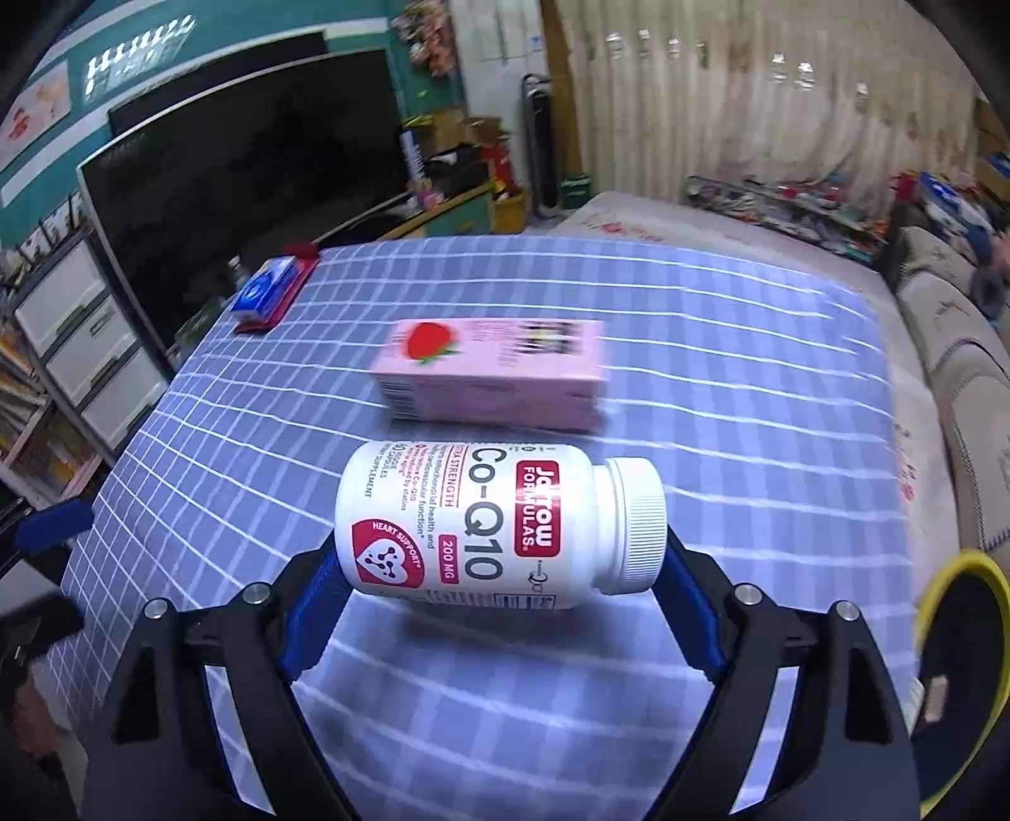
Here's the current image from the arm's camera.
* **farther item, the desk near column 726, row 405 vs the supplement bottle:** The desk.
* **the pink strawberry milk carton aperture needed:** 6 cm.
